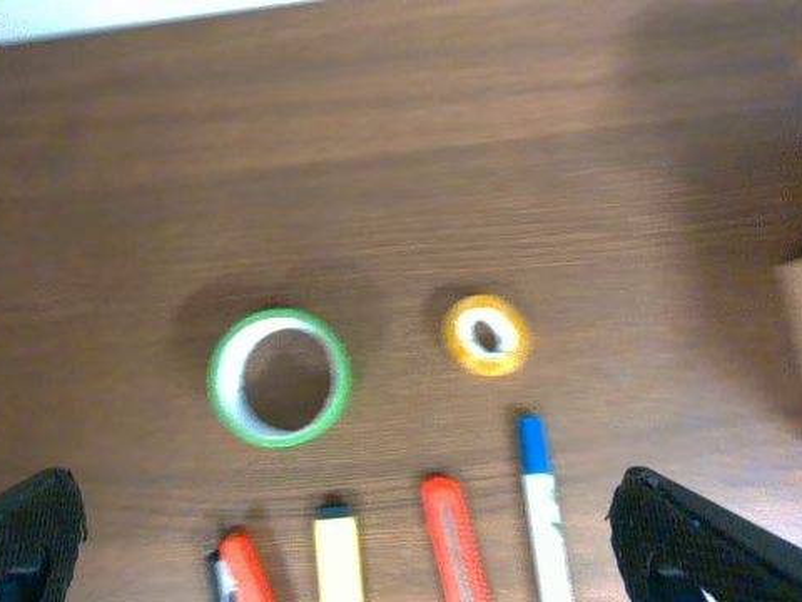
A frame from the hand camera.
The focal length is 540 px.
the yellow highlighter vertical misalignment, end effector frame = 8.8 inches down
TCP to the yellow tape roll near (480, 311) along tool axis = 10.7 inches
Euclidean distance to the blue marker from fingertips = 12.2 inches
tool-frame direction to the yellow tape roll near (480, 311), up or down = down
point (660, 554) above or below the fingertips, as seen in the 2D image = below
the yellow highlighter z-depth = 14.5 inches
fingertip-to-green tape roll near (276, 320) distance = 10.8 inches
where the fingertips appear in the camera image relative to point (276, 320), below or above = below
